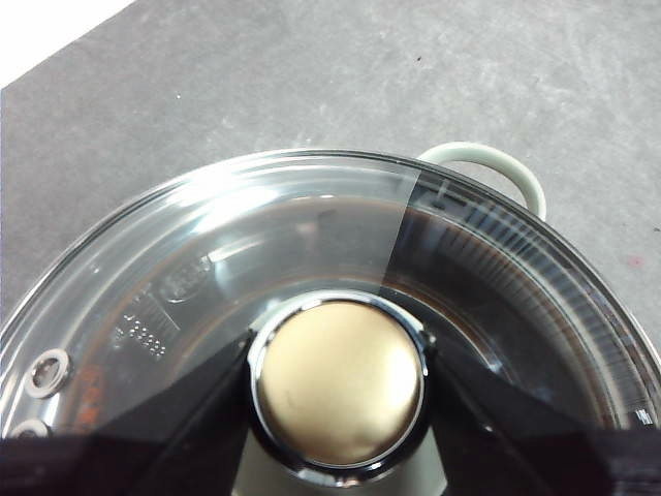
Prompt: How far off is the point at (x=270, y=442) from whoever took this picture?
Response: 9.9 centimetres

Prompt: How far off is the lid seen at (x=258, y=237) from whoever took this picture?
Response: 20.2 centimetres

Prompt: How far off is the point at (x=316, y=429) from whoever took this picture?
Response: 9.8 centimetres

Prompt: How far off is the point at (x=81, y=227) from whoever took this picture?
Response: 35.7 centimetres

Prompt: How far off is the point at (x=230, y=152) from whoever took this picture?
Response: 39.3 centimetres

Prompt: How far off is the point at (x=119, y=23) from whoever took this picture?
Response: 47.2 centimetres

